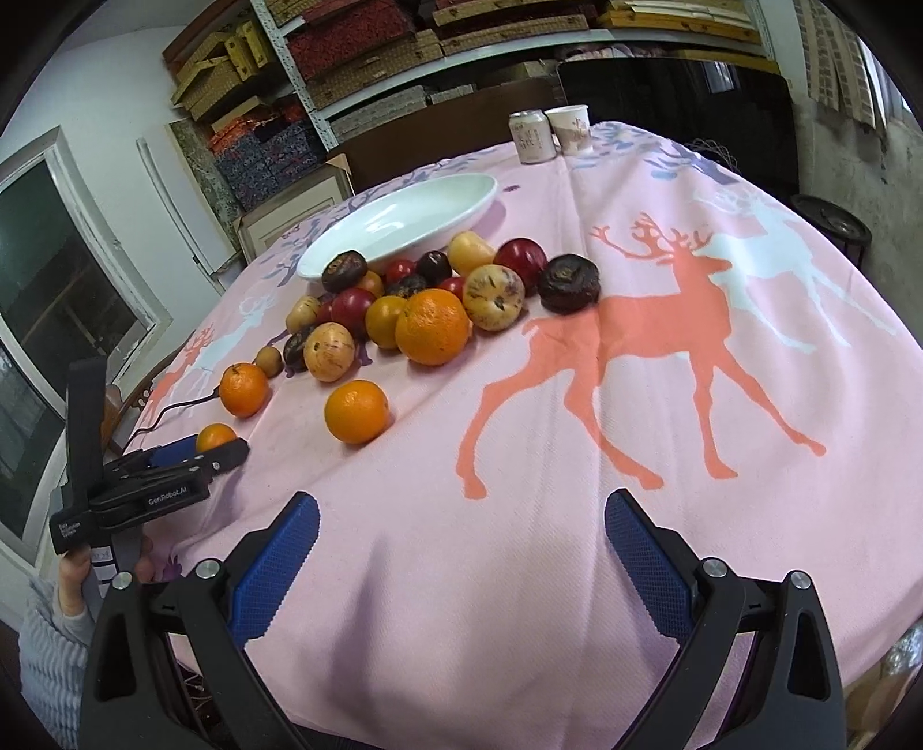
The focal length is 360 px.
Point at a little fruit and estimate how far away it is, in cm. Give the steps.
Location: (495, 292)
Edges: (486, 330), (500, 265)
Apparent size = √((500 - 486)² + (330 - 265)²) = 66 px
Actual size ≈ 4.1 cm
Depth = focal length · actual size / apparent size = 360 · 4.1 / 66 = 22.4 cm
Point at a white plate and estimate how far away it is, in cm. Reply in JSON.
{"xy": [415, 220], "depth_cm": 42.3}
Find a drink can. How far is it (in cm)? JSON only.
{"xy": [530, 128], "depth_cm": 43.6}
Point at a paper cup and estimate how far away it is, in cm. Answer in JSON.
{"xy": [569, 120], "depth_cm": 41.7}
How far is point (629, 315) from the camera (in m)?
0.195
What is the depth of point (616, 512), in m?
0.104
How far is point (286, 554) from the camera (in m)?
0.086
